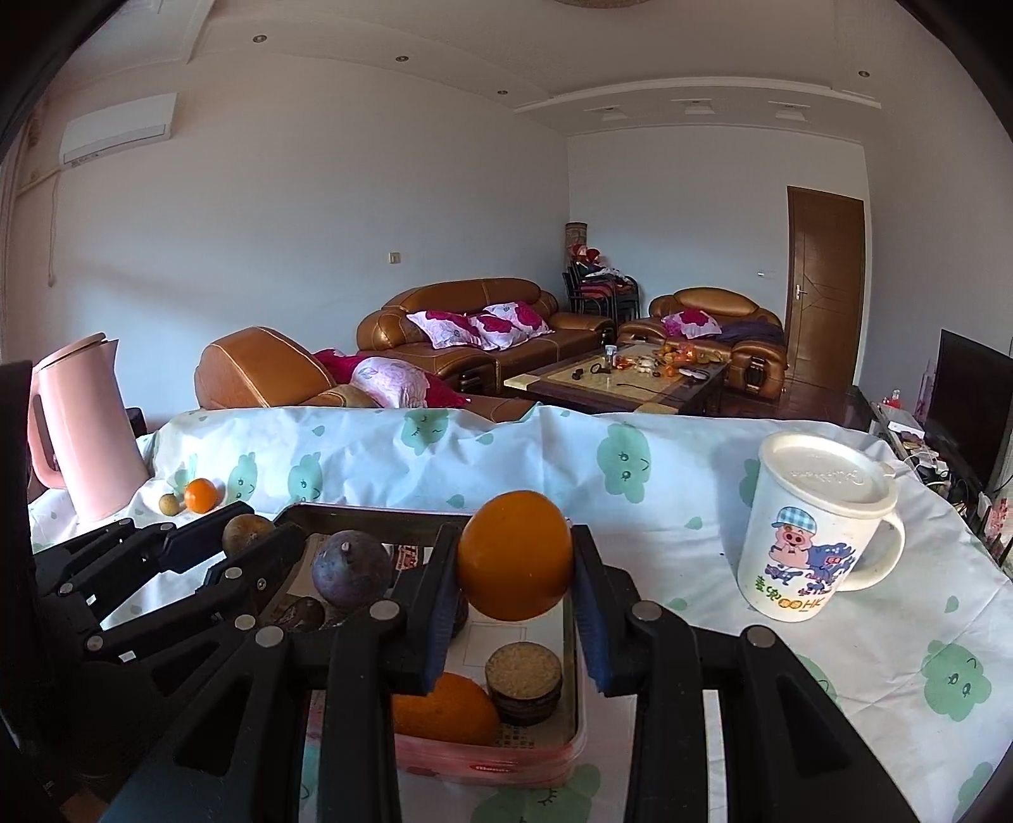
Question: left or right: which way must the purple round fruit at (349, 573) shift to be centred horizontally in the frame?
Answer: right

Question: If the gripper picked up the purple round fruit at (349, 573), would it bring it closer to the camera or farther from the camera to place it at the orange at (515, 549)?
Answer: closer

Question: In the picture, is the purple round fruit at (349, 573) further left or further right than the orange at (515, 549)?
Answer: left

